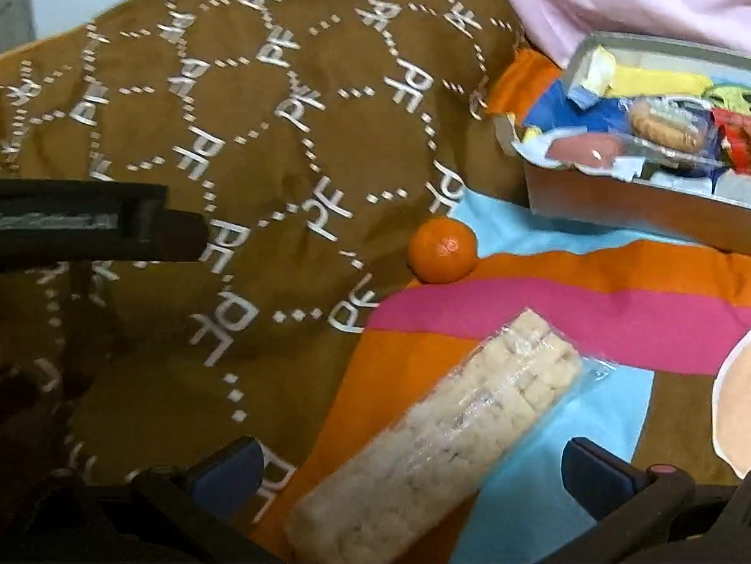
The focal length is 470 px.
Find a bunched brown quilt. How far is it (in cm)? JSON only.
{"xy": [252, 143], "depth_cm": 25.6}
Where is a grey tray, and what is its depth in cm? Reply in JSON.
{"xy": [693, 218], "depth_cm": 20.1}
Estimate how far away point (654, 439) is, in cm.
17.4
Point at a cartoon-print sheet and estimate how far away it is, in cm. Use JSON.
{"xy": [599, 294], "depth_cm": 20.6}
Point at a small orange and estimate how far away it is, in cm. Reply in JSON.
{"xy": [442, 250], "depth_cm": 23.6}
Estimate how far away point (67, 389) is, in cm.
16.6
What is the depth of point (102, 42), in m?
0.250
